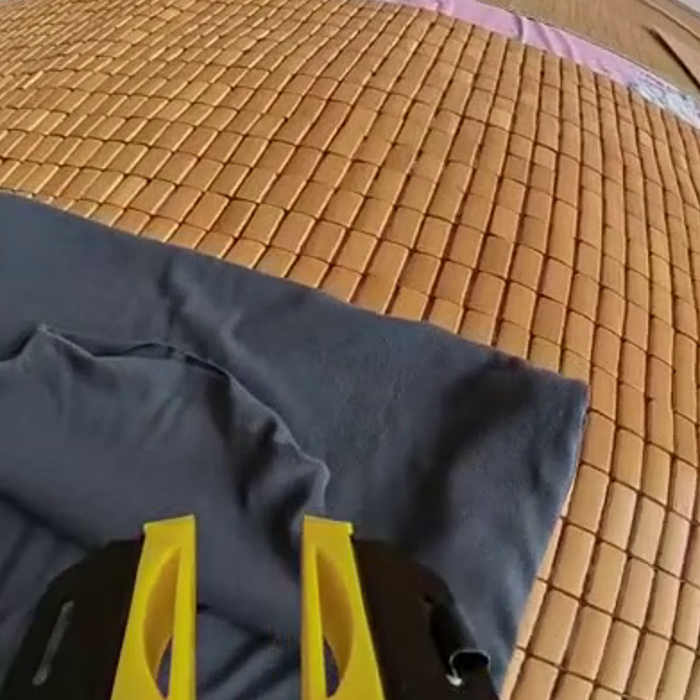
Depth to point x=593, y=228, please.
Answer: around 447 millimetres
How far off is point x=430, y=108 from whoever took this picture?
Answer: around 514 millimetres
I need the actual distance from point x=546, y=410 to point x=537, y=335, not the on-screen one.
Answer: around 79 millimetres
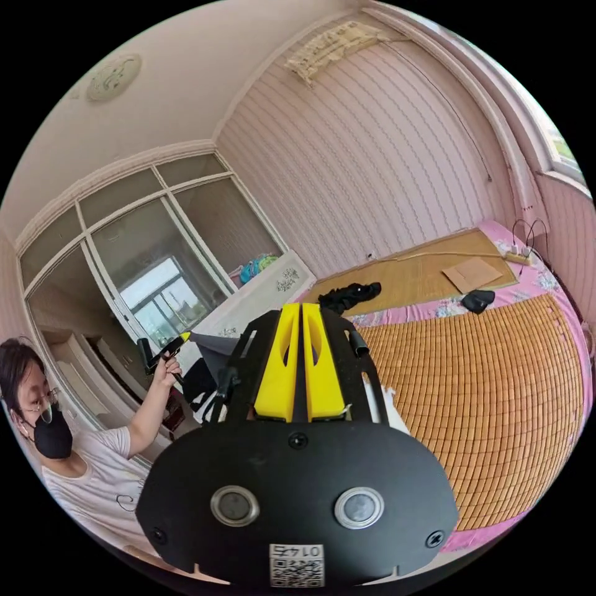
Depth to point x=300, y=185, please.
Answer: around 1753 millimetres
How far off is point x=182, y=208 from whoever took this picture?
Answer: around 1611 millimetres
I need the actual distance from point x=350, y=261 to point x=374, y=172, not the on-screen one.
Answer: around 1062 millimetres
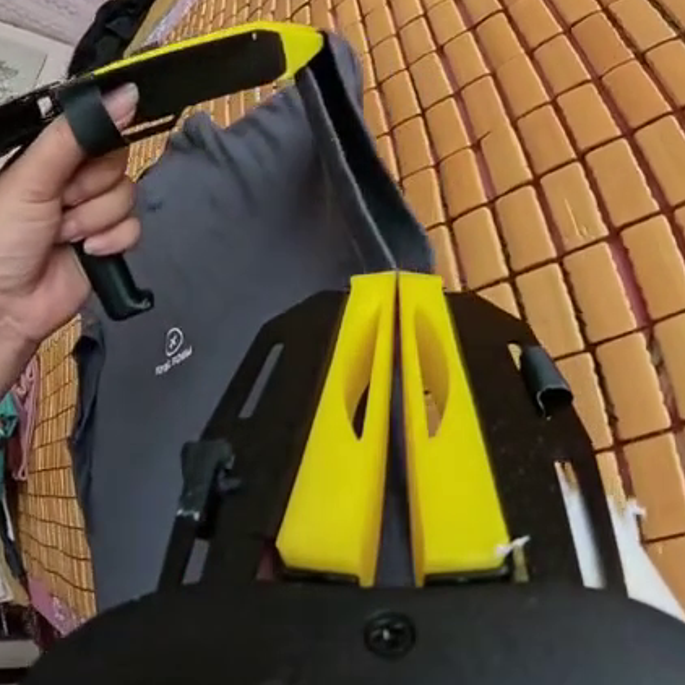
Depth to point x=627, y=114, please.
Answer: around 167 millimetres
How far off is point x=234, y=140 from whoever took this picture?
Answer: around 385 millimetres
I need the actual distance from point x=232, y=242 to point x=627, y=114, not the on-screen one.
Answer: around 302 millimetres
